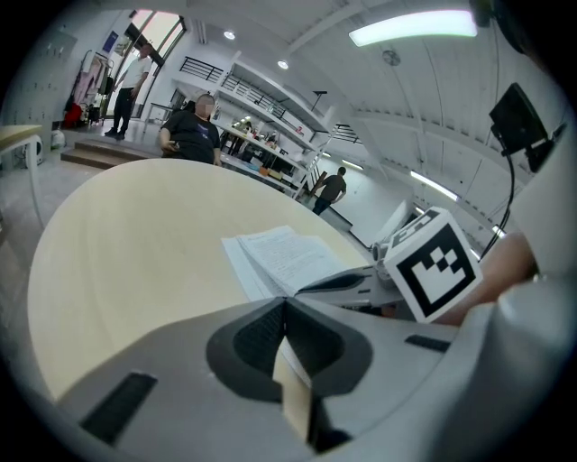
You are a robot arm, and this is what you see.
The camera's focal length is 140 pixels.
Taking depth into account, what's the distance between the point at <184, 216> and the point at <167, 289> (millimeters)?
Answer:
155
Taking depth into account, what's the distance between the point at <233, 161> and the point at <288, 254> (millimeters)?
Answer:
2015
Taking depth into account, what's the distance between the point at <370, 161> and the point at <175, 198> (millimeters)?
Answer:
5558
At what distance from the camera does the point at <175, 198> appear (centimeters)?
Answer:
24.7
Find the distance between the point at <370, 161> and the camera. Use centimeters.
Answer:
407.3
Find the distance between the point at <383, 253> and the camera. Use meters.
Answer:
0.127
